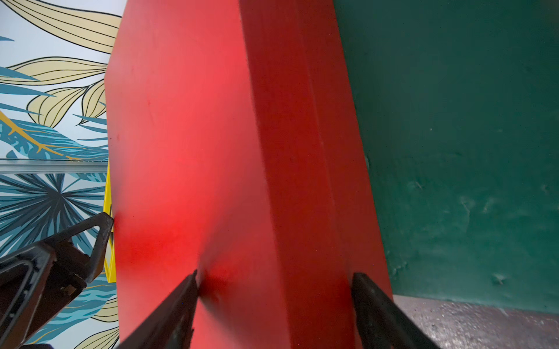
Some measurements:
farther-by the dark green shoebox at 454,135 vs the spot at pixel 231,297: 0.039 meters.
depth at the spot at pixel 484,169: 0.114 meters.
depth reading for the spot at pixel 367,157: 0.156 meters.
estimated depth of the spot at pixel 66,48: 0.315 meters.
the spot at pixel 504,115 camera distance: 0.109 meters.
foreground pick, the spot at pixel 103,133 vs the spot at pixel 232,72: The spot at pixel 232,72.
